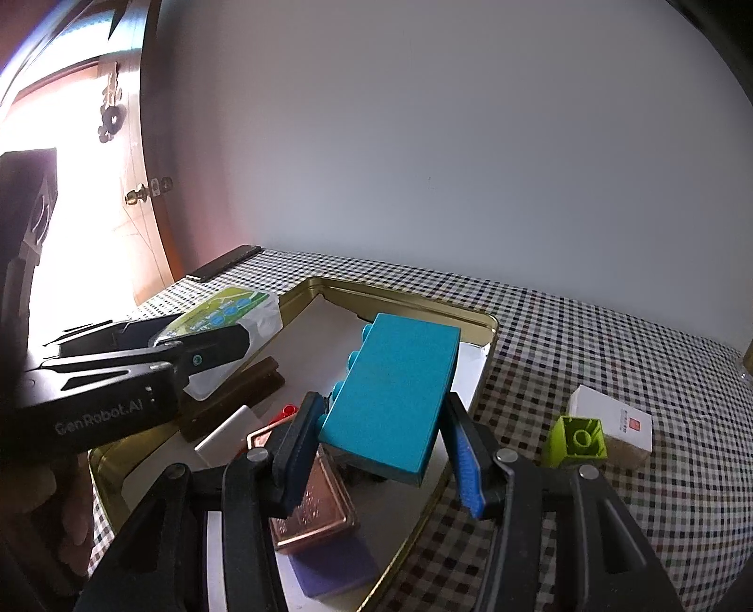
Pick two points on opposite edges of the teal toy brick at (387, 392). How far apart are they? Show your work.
Real span ≈ 3.6 cm
Endpoints: (345, 379), (439, 408)
Span in pixels = √((439 - 345)² + (408 - 379)²) = 98 px
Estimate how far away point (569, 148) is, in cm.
24.8
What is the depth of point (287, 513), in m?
0.06
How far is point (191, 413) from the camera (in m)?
0.17
